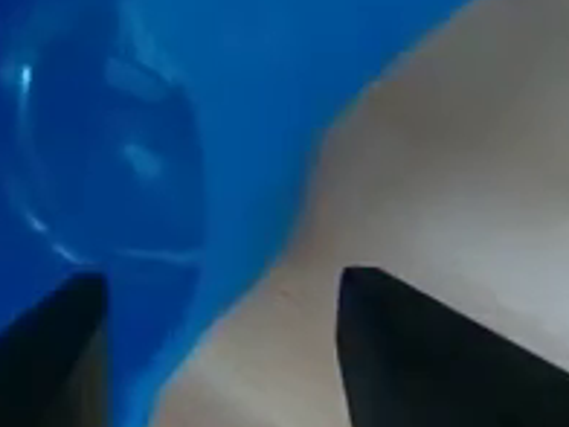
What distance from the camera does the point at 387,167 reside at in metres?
0.159

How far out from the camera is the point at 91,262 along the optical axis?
6.90 inches

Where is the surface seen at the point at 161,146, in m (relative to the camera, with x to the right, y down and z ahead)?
(-0.022, -0.012, 0.167)

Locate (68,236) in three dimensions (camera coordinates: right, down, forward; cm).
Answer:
(-4.1, 0.4, 17.5)

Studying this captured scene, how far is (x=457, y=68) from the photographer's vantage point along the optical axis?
0.150 meters

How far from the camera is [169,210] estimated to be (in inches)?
6.65

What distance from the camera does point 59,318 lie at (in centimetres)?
8.9

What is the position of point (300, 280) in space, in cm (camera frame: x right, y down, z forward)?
(0.2, 1.2, 17.0)

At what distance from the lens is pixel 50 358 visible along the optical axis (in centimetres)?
7.9

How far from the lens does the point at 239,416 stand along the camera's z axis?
0.597 ft

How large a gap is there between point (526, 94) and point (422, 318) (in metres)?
0.064

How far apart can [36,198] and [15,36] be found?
31mm

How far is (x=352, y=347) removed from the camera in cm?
10.3

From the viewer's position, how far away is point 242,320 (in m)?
0.176
